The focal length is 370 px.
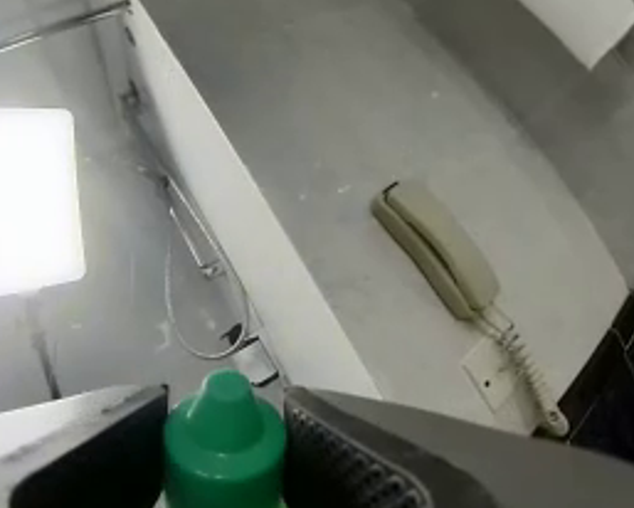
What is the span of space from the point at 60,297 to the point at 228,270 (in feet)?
1.477

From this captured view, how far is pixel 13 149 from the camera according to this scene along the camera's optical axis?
590 mm

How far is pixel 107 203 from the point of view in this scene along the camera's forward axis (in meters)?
0.930

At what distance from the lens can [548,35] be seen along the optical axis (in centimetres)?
58.7

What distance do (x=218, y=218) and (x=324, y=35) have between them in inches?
17.41

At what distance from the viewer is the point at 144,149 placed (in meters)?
1.008

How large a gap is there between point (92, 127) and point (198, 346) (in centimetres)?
74.6

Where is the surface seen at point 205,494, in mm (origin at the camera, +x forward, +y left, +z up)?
(85, 25, -61)

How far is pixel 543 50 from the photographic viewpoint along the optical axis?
611 millimetres

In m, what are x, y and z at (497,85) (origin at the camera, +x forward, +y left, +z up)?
(0.729, -0.393, 0.337)

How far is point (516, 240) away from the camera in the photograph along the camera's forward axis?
2.078ft

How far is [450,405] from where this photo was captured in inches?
20.28

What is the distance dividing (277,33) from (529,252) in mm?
601

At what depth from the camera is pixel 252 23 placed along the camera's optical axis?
62.6 centimetres

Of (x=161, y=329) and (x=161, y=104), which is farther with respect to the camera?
(x=161, y=329)

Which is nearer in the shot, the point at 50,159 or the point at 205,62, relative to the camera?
the point at 205,62

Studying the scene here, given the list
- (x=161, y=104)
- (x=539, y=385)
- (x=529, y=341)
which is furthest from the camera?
(x=161, y=104)

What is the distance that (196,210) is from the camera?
92.3 centimetres

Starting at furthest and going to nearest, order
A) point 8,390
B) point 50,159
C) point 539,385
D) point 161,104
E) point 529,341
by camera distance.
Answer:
point 8,390 > point 161,104 > point 50,159 > point 529,341 > point 539,385

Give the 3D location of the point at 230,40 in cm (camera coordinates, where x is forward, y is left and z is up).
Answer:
(59.8, 14.6, 38.9)

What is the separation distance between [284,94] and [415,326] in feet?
1.359

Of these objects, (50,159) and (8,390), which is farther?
(8,390)

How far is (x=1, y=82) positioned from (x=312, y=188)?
0.974 m
